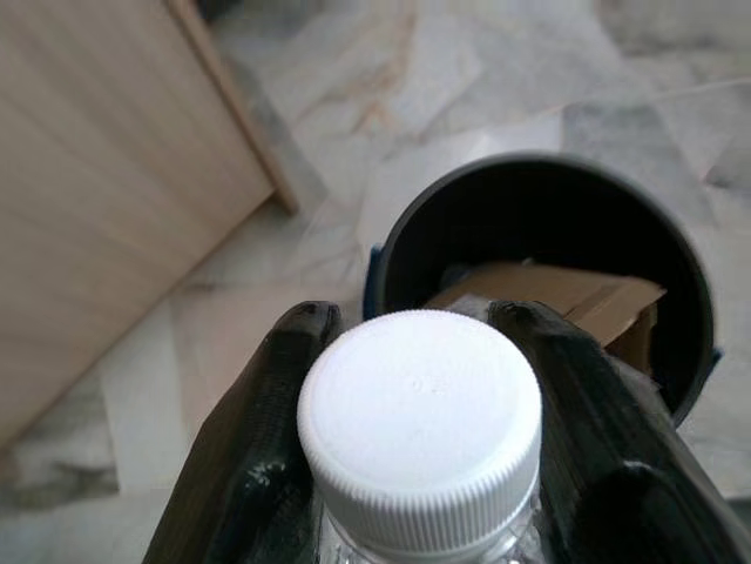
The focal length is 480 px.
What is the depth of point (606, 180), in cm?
41.8
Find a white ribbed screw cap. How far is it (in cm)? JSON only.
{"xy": [420, 410], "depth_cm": 5.9}
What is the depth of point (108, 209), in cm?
44.2
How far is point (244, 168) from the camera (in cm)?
56.0
